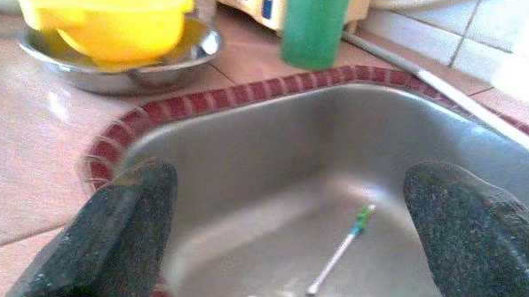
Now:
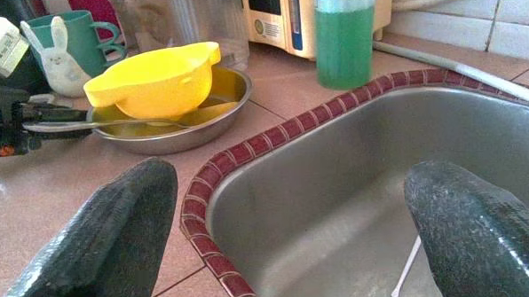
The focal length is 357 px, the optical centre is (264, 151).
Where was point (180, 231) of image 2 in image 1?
[80, 172]
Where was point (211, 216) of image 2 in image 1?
[124, 166]
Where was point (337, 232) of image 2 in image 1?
[267, 217]
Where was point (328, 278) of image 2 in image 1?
[248, 263]
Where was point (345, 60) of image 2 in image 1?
[312, 38]
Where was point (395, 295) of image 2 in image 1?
[313, 290]
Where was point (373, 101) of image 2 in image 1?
[331, 88]
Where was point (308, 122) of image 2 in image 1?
[260, 93]
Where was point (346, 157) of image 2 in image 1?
[292, 140]
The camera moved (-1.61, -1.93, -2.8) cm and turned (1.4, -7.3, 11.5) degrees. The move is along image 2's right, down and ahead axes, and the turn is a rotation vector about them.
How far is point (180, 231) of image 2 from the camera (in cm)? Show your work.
Match in image 1: (80, 172)
Lens distortion: small
Corrected for the turn = (80, 172) rotated by (-1.4, 7.3, -11.5) degrees = (142, 209)
Parallax in x = 142 − 180 = -38 px
Pixels from centre = 142 − 264 = -122 px
Depth = (focal length × move right − pixels from centre × move ahead) ÷ parallax = (357 × (-1.61) − (-122) × (-2.8)) ÷ (-38) = (-574.77 − 341.6) ÷ (-38) = -916.37 ÷ (-38) = 24.1 cm
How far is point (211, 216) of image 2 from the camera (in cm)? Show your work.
Match in image 1: (124, 166)
Lens distortion: small
Corrected for the turn = (124, 166) rotated by (-1.4, 7.3, -11.5) degrees = (180, 196)
Parallax in x = 180 − 211 = -31 px
Pixels from centre = 180 − 264 = -84 px
Depth = (focal length × move right − pixels from centre × move ahead) ÷ parallax = (357 × (-1.61) − (-84) × (-2.8)) ÷ (-31) = (-574.77 − 235.2) ÷ (-31) = -809.97 ÷ (-31) = 26.1 cm
